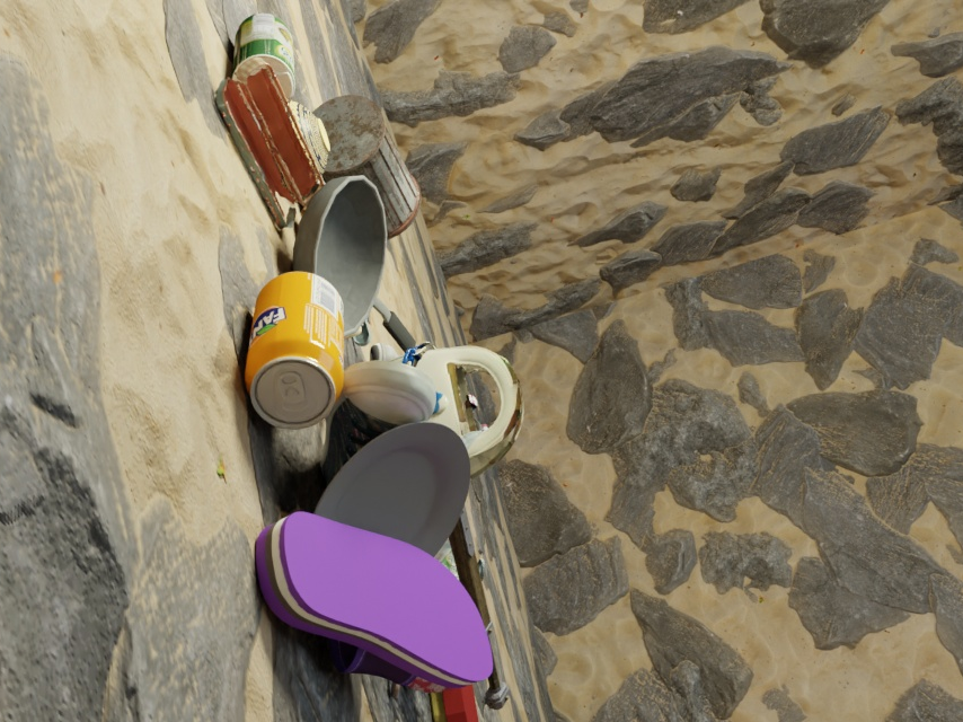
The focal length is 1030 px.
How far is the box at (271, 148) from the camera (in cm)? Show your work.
Opposite edges: (221, 83), (293, 223)
Physical size across the line of sight ≈ 16.4 cm
Size in pixels = √((293 − 221)² + (223 − 83)²) = 157 px
Distance = focal length × physical size / size in pixels = 1030 × 16.4 / 157 = 107.6 cm
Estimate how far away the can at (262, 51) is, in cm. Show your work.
Opposite edges: (254, 13), (291, 96)
Physical size across the line of sight ≈ 9.9 cm
Size in pixels = √((291 − 254)² + (96 − 13)²) = 91 px
Distance = focal length × physical size / size in pixels = 1030 × 9.9 / 91 = 112.1 cm
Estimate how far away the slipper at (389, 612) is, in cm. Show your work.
Opposite edges: (256, 569), (489, 642)
Physical size across the line of sight ≈ 19.6 cm
Size in pixels = √((489 − 256)² + (642 − 569)²) = 244 px
Distance = focal length × physical size / size in pixels = 1030 × 19.6 / 244 = 82.7 cm
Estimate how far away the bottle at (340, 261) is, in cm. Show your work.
Opposite edges: (347, 190), (347, 334)
Physical size across the line of sight ≈ 17.5 cm
Size in pixels = 334 − 190 = 144 px
Distance = focal length × physical size / size in pixels = 1030 × 17.5 / 144 = 125.2 cm
